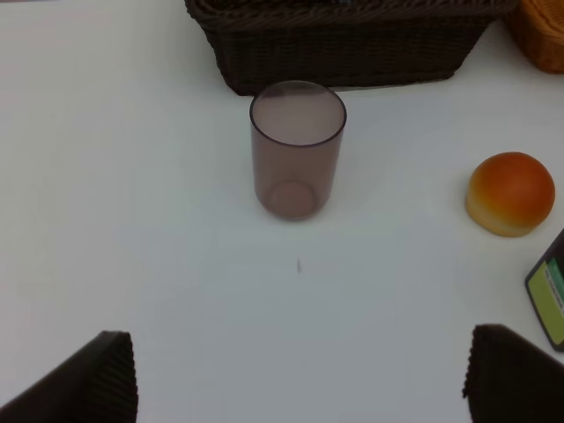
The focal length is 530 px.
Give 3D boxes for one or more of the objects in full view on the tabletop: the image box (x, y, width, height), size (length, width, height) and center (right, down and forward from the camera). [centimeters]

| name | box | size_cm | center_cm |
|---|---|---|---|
| translucent brown cup | [250, 81, 96, 138] | [6.4, 6.2, 9.8] | [0.9, -3.8, 40.8] |
| orange bread bun | [465, 152, 90, 84] | [6.0, 4.2, 5.5] | [17.6, -1.0, 42.1] |

